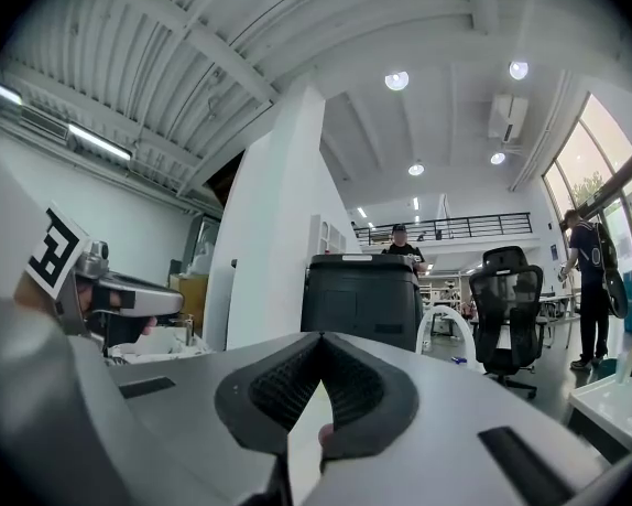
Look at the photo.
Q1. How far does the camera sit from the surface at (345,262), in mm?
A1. ~738 mm

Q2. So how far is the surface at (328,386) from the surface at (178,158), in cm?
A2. ~332.6 cm

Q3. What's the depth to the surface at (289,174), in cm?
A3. ~72.3 cm

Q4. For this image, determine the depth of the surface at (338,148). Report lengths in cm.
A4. ~498.0 cm

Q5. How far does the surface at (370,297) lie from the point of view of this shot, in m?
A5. ~0.712 m

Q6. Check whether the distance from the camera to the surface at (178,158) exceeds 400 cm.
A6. no

